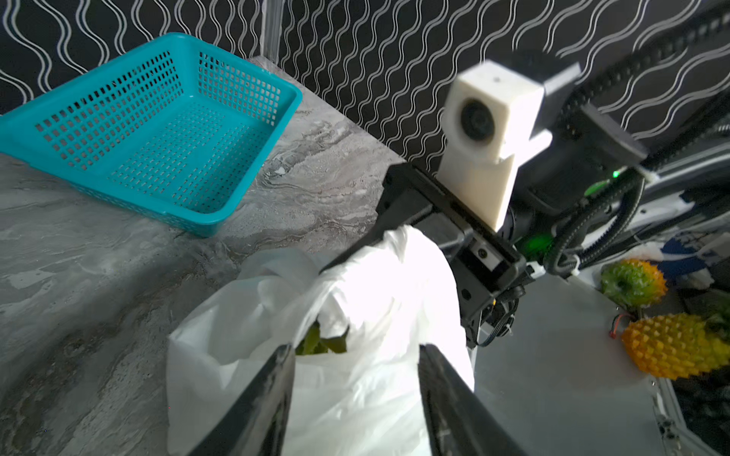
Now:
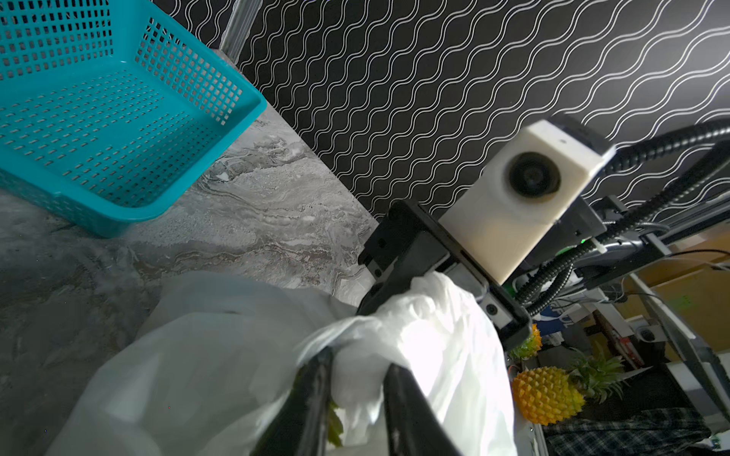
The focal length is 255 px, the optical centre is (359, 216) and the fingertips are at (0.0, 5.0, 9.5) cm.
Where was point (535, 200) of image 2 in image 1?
[483, 143]
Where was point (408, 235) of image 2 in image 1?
[396, 196]
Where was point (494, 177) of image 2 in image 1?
[449, 128]
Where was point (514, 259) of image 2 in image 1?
[498, 204]
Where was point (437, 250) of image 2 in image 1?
[420, 205]
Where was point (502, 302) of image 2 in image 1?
[493, 245]
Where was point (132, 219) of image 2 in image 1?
[214, 221]
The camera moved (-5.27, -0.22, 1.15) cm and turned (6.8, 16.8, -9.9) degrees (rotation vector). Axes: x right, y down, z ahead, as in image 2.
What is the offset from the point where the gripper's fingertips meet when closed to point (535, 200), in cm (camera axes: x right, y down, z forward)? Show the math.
In image 1: (483, 143)
Lens distortion: small
Corrected for the turn = (483, 143) rotated by (-6.8, -16.8, 9.9) degrees = (405, 194)
Parallax in x = 405 - 535 = -130 px
Pixels from centre = 405 - 359 = 46 px
Depth = (focal length * move right - pixels from centre * move ahead) / parallax = (255 * (-5.27) - 46 * 1.15) / (-130) = (-1343.85 - 52.9) / (-130) = -1396.75 / (-130) = 10.7 cm
Right of the camera = (x - centre x) * depth / focal length = (535 - 359) * 10.7 / 255 = 7.4 cm
Down from the camera = (y - centre y) * depth / focal length = (200 - 216) * 10.7 / 255 = -0.7 cm
From the fingertips = (right, down, depth) - fingertips = (7.4, -0.7, 10.7) - (0.0, 5.0, 9.5) = (7.4, -5.7, 1.2) cm
Between the fingers? no
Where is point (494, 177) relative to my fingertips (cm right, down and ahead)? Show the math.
In image 1: (449, 128)
Lens distortion: small
Corrected for the turn = (449, 128) rotated by (-6.8, -16.8, 9.9) degrees = (379, 174)
Parallax in x = 379 - 494 = -115 px
Pixels from centre = 379 - 359 = 20 px
Depth = (focal length * move right - pixels from centre * move ahead) / parallax = (255 * (-5.27) - 20 * 1.15) / (-115) = (-1343.85 - 23) / (-115) = -1366.85 / (-115) = 11.9 cm
Right of the camera = (x - centre x) * depth / focal length = (494 - 359) * 11.9 / 255 = 6.3 cm
Down from the camera = (y - centre y) * depth / focal length = (177 - 216) * 11.9 / 255 = -1.8 cm
From the fingertips = (right, down, depth) - fingertips = (6.3, -1.8, 11.9) - (0.0, 5.0, 9.5) = (6.3, -6.8, 2.4) cm
Between the fingers? no
